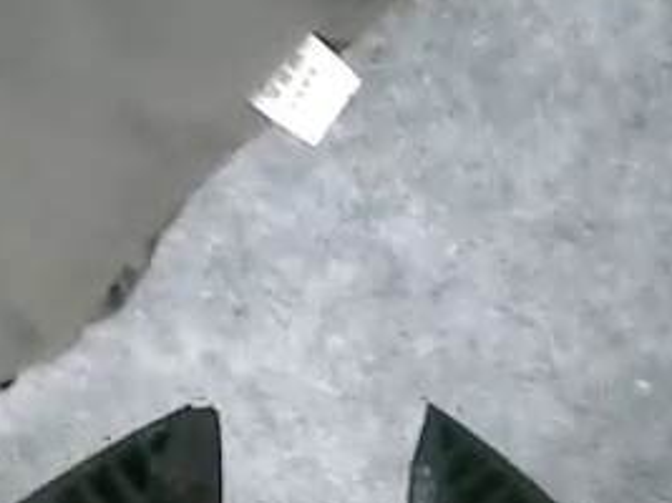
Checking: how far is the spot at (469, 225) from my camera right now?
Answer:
In camera coordinates, the spot at (469, 225) has a depth of 21.9 cm.
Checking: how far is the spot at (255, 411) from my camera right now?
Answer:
In camera coordinates, the spot at (255, 411) has a depth of 23.6 cm.
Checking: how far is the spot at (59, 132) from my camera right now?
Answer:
In camera coordinates, the spot at (59, 132) has a depth of 22.0 cm.
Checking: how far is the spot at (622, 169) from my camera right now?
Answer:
In camera coordinates, the spot at (622, 169) has a depth of 21.3 cm.
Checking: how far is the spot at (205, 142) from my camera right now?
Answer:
In camera coordinates, the spot at (205, 142) has a depth of 21.8 cm.
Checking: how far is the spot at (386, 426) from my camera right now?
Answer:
In camera coordinates, the spot at (386, 426) has a depth of 23.5 cm.
